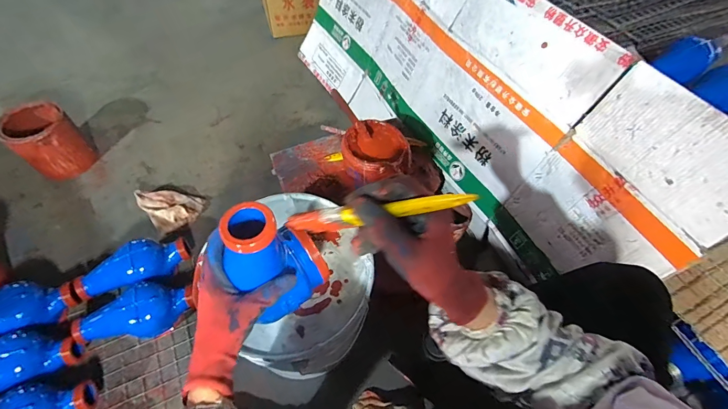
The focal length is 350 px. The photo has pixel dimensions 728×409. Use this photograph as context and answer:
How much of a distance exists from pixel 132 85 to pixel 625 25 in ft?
5.745

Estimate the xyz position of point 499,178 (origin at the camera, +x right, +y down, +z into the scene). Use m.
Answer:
(0.319, -0.061, 0.829)

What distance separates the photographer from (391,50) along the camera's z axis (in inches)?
41.49

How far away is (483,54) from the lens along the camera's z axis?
30.98 inches

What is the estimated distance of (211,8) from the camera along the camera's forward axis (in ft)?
5.068

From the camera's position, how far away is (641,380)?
0.320 meters

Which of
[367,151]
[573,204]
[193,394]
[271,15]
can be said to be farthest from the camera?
[271,15]

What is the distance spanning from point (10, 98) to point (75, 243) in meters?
0.745

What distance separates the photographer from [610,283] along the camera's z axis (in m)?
0.563

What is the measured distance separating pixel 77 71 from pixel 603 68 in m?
1.708

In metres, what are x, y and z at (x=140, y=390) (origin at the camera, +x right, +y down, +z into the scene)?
(-0.502, 0.418, 0.792)

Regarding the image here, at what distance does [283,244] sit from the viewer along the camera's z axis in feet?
1.476

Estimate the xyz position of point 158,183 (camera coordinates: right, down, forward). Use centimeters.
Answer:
(-65.2, -6.6, 111.5)

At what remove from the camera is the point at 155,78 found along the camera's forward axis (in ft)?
4.441

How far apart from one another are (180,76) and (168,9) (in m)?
0.423

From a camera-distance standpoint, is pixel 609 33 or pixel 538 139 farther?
pixel 609 33

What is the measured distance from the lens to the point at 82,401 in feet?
2.299

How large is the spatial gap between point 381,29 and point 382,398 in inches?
40.12

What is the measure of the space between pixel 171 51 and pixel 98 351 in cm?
113.7

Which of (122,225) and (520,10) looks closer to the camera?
(520,10)

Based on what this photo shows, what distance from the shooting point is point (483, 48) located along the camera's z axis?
78.3 cm

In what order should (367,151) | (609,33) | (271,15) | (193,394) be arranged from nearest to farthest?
(193,394) → (367,151) → (609,33) → (271,15)
